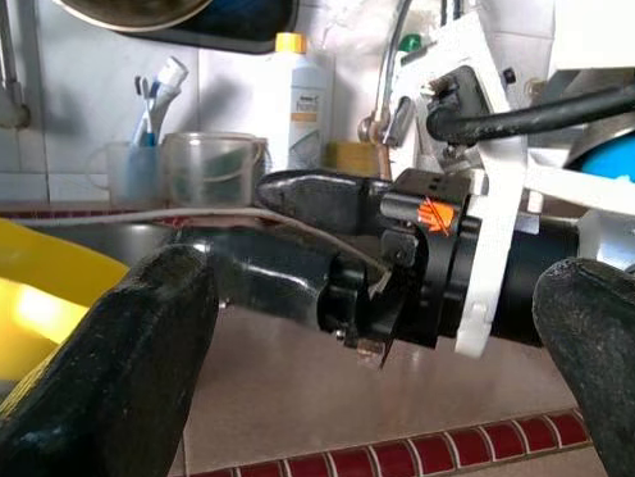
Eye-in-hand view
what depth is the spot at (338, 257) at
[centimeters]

16.5 centimeters, roughly.

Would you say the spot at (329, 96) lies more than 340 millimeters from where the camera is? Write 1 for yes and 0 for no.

1

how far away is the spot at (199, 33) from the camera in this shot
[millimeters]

671 millimeters.

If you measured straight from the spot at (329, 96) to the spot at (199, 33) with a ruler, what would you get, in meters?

Best guess: 0.205 meters.

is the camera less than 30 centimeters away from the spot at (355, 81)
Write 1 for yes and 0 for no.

0

